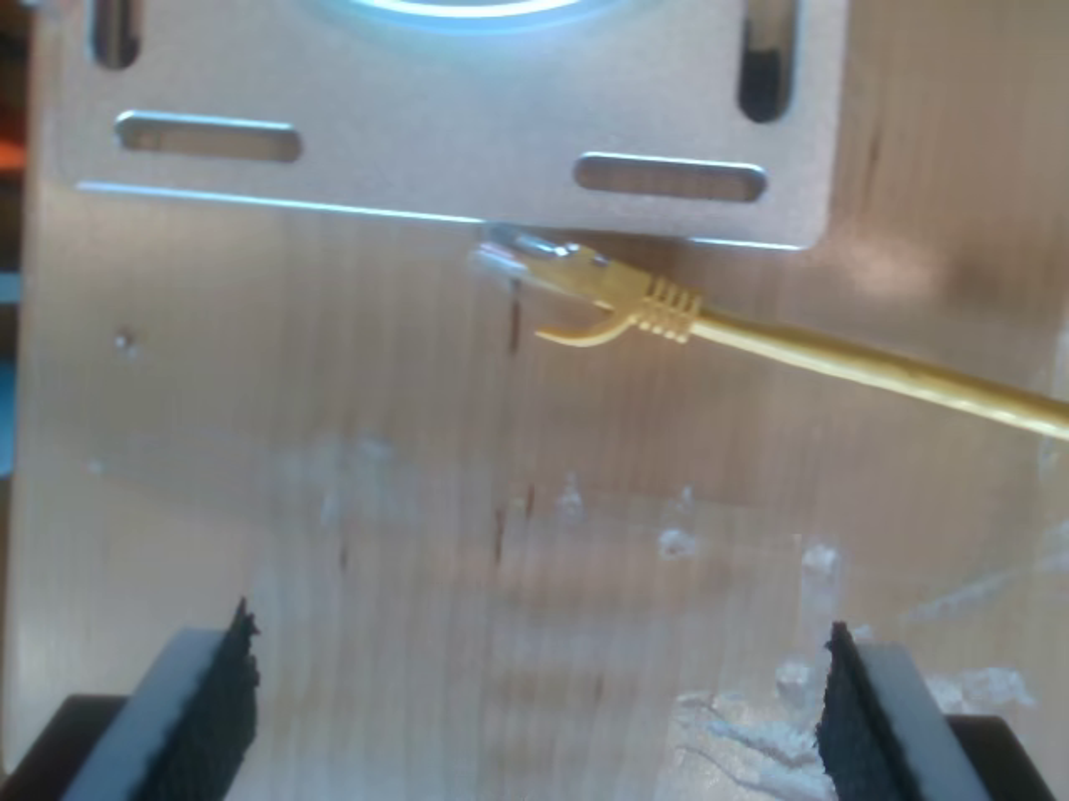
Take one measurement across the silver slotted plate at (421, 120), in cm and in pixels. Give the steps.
Physical size ≈ 12.4 cm
Opposite edges: (64, 123), (835, 123)
Size in the image = 835 − 64 = 771 px
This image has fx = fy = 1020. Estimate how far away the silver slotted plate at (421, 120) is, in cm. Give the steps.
Depth = focal length × physical size ÷ size in the image = 1020 × 12.4 ÷ 771 = 16.4 cm
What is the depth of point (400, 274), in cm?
17.2
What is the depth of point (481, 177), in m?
0.165
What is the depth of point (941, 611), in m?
0.175
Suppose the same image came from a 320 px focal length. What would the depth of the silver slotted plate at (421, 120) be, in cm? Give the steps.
Depth = focal length × physical size ÷ size in the image = 320 × 12.4 ÷ 771 = 5.1 cm
